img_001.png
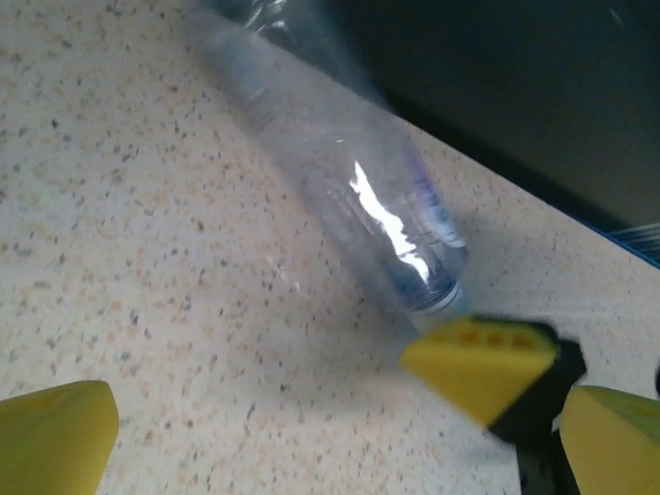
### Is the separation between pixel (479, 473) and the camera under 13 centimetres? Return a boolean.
false

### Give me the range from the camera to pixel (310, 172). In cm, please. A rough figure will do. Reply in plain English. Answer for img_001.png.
The camera is separated from pixel (310, 172) by 23 centimetres.

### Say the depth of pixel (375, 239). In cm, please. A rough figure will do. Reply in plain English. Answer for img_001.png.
The estimated depth of pixel (375, 239) from the camera is 23 centimetres.

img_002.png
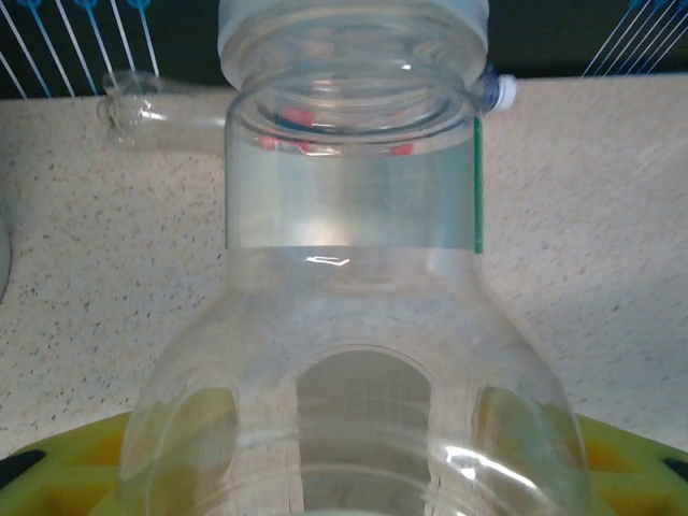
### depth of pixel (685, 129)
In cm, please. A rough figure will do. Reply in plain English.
From the viewpoint of this photo, pixel (685, 129) is 49 centimetres away.

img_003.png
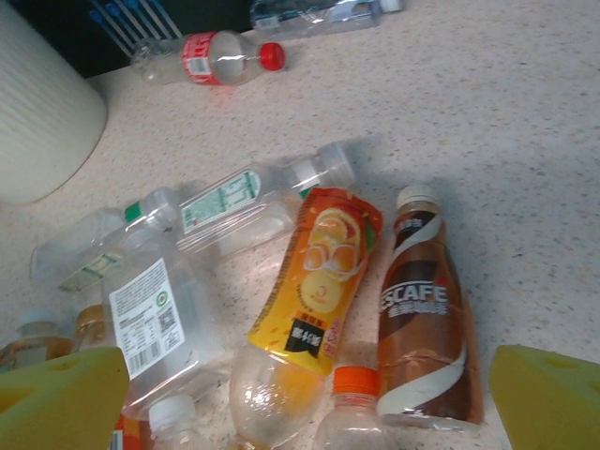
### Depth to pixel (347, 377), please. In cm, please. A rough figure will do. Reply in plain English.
Pixel (347, 377) is at a depth of 23 centimetres.

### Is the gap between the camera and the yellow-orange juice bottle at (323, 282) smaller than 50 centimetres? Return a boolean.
true

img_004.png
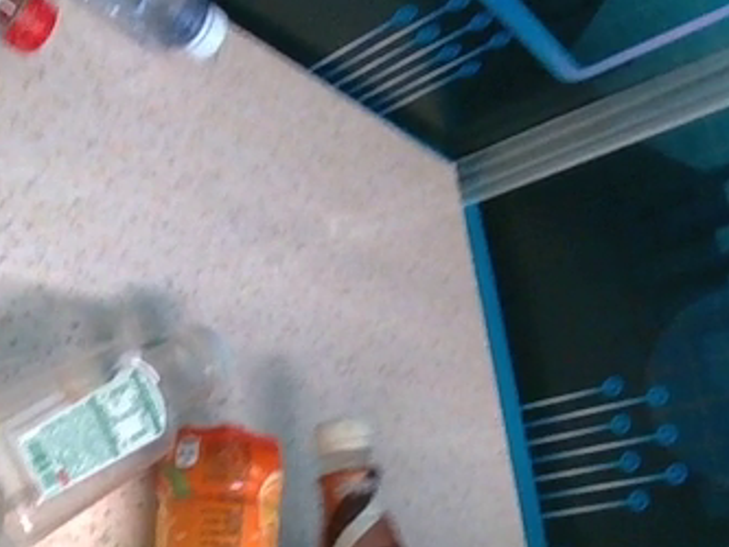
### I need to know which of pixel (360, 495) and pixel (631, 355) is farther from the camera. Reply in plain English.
Between pixel (631, 355) and pixel (360, 495), the one that lies farther from the camera is pixel (631, 355).

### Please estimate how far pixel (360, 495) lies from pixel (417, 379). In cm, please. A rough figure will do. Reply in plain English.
The distance of pixel (360, 495) from pixel (417, 379) is about 25 centimetres.

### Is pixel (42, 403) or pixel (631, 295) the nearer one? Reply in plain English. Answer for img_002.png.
Comparing pixel (42, 403) with pixel (631, 295), the nearer to the camera is pixel (42, 403).

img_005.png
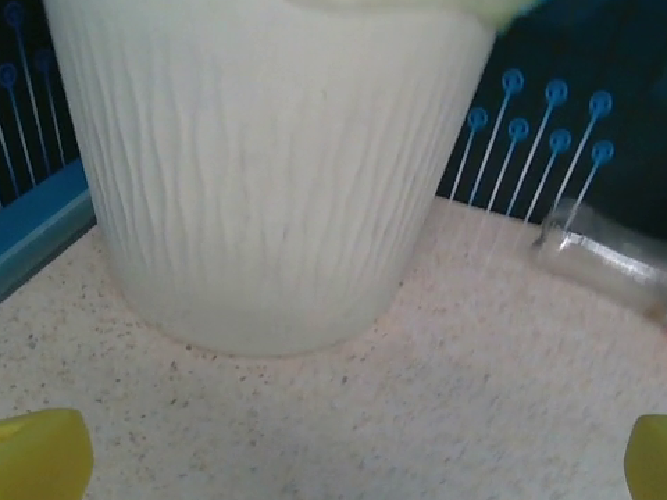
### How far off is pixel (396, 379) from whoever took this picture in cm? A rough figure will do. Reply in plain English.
The range from the camera to pixel (396, 379) is 34 centimetres.

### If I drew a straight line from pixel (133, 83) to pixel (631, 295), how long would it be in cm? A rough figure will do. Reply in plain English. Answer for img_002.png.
The distance of pixel (133, 83) from pixel (631, 295) is about 44 centimetres.

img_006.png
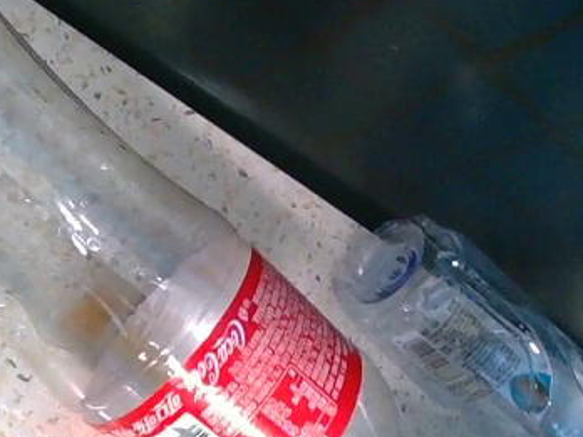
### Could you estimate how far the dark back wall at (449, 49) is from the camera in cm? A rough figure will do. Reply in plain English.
The depth at the dark back wall at (449, 49) is 19 centimetres.

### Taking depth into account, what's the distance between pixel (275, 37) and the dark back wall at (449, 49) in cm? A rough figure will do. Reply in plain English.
The distance separating pixel (275, 37) and the dark back wall at (449, 49) is roughly 5 centimetres.

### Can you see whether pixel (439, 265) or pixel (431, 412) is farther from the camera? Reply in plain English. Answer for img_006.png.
Out of pixel (439, 265) and pixel (431, 412), the one further from the camera is pixel (431, 412).

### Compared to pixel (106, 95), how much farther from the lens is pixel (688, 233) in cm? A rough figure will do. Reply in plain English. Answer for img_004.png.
From the camera, pixel (688, 233) is more distant than pixel (106, 95) by 33 centimetres.

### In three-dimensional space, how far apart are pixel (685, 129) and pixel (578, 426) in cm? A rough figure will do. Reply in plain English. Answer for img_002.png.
The direct distance between pixel (685, 129) and pixel (578, 426) works out to 58 centimetres.

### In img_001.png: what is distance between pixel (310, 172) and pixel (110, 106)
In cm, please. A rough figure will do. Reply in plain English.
The distance of pixel (310, 172) from pixel (110, 106) is about 10 centimetres.

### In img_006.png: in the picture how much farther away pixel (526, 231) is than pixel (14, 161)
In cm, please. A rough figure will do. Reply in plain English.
With pixel (14, 161) set to zero depth, pixel (526, 231) sits at 12 centimetres.

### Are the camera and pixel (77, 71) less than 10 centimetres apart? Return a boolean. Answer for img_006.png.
false

